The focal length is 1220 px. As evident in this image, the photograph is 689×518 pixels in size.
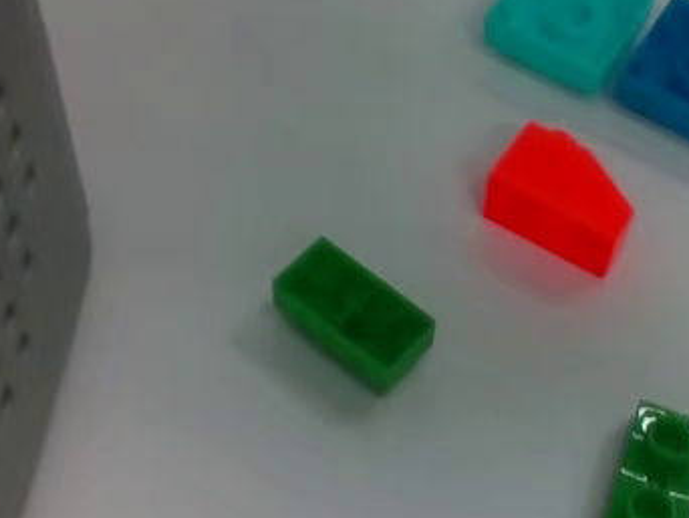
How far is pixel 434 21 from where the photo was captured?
1.012 feet

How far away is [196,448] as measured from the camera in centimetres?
24.5

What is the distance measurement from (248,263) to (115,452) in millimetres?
50

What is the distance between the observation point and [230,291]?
10.44 inches

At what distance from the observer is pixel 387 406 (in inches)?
9.85

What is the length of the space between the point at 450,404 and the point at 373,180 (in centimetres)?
5.9

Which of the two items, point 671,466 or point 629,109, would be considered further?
point 629,109

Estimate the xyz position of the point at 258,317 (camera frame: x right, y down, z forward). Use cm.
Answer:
(-1.8, 1.2, 26.1)

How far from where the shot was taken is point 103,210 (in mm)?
276

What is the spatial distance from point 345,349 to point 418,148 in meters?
0.06

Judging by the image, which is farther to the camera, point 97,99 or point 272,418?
point 97,99

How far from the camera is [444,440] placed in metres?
0.25

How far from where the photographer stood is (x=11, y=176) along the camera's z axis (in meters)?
0.20

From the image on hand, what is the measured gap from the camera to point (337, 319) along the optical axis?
24.8cm

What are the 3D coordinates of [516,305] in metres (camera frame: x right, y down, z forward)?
(0.037, 0.010, 0.263)

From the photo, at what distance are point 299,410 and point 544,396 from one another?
1.99 inches

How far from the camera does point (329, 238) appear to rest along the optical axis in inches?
10.72

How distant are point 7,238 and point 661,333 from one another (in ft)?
0.45

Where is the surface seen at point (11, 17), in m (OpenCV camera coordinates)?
(-0.050, -0.037, 0.191)

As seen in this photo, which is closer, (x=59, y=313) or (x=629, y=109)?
(x=59, y=313)

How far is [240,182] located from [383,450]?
73 mm
